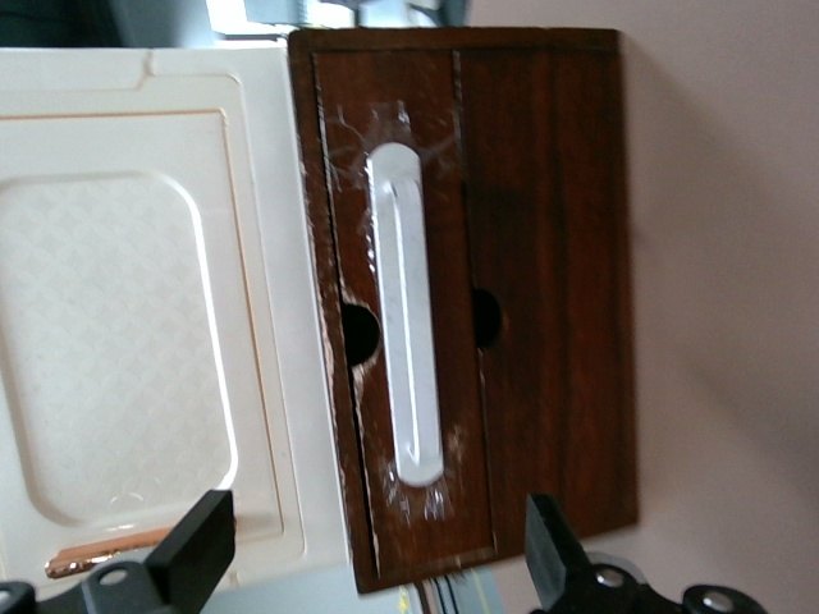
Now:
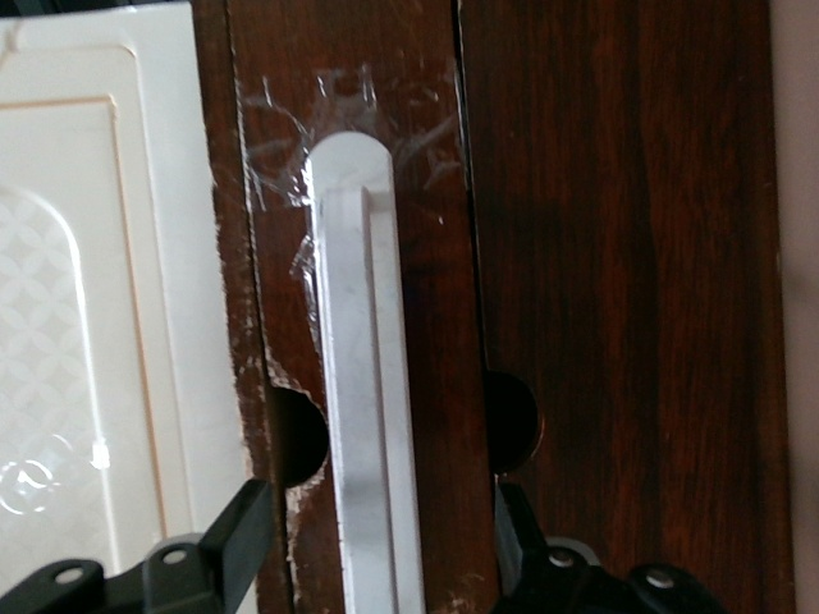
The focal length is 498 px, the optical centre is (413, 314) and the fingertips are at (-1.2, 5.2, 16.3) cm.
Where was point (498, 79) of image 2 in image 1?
[480, 114]
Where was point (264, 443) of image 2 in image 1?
[340, 338]
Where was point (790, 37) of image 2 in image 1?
[633, 95]
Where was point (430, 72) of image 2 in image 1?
[440, 107]
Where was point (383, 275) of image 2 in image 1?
[414, 229]
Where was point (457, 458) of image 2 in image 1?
[456, 342]
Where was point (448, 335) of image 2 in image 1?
[451, 268]
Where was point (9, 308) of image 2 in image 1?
[146, 257]
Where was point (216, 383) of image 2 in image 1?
[300, 303]
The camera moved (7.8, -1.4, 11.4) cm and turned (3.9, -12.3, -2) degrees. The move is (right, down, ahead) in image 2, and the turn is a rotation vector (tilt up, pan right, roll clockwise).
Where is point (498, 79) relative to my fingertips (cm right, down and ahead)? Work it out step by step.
Same point in image 1: (480, 114)
Lens distortion: small
With the camera's turn undone = (480, 114) rotated by (-3.9, 12.3, 2) degrees = (597, 147)
Disparity in x = 597 - 498 = 99 px
Pixels from centre = 597 - 413 = 184 px
Depth = (focal length · move right - pixels from centre · move ahead) / disparity = (498 · 7.8 - 184 · 11.4) / 99 = (3884.4 - 2097.6) / 99 = 1786.8 / 99 = 18.0 cm
Right of the camera = (x - centre x) · depth / focal length = (498 - 413) · 18.0 / 498 = 3.1 cm
Down from the camera = (y - centre y) · depth / focal length = (79 - 314) · 18.0 / 498 = -8.5 cm
Offset = (right, down, depth) - fingertips = (3.1, -8.5, 18.0) - (-1.2, 5.2, 16.3) = (4.3, -13.7, 1.7) cm
Is that point where the fingertips would close? no
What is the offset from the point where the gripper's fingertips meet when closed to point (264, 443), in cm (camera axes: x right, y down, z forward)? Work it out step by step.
Same point in image 1: (340, 338)
Lens distortion: small
With the camera's turn undone = (340, 338) rotated by (-3.9, 12.3, 2) degrees = (446, 371)
Disparity in x = 446 - 264 = 182 px
Pixels from centre = 446 - 413 = 33 px
Depth = (focal length · move right - pixels from centre · move ahead) / disparity = (498 · 7.8 - 33 · 11.4) / 182 = (3884.4 - 376.2) / 182 = 3508.2 / 182 = 19.3 cm
Right of the camera = (x - centre x) · depth / focal length = (264 - 413) · 19.3 / 498 = -5.8 cm
Down from the camera = (y - centre y) · depth / focal length = (443 - 314) · 19.3 / 498 = 5.0 cm
Offset = (right, down, depth) - fingertips = (-5.8, 5.0, 19.3) - (-1.2, 5.2, 16.3) = (-4.6, -0.2, 3.0) cm
Is that point where the fingertips would close? no
